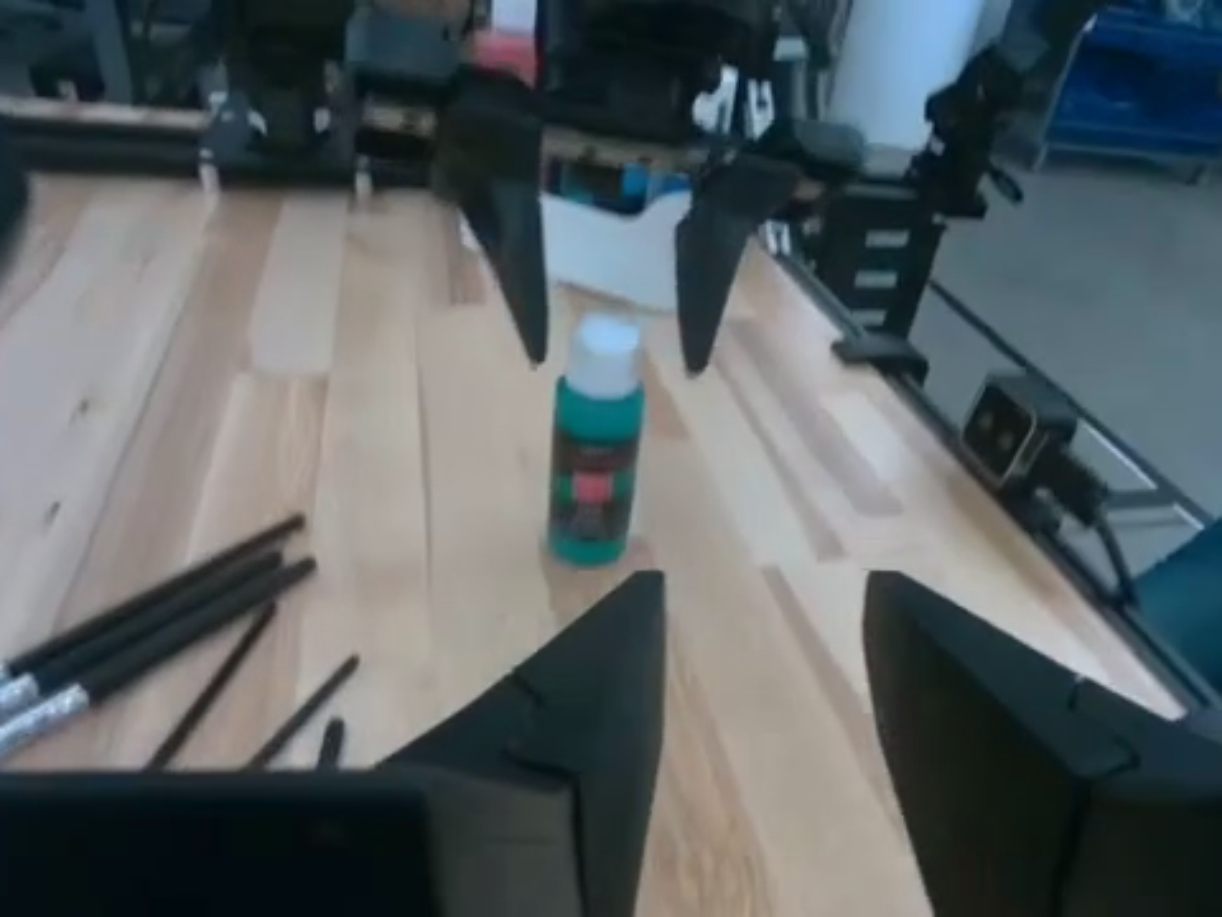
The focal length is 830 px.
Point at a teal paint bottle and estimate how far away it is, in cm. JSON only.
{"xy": [594, 408], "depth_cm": 29.5}
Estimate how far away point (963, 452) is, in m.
0.451
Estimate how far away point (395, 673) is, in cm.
28.0
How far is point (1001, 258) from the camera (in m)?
3.480
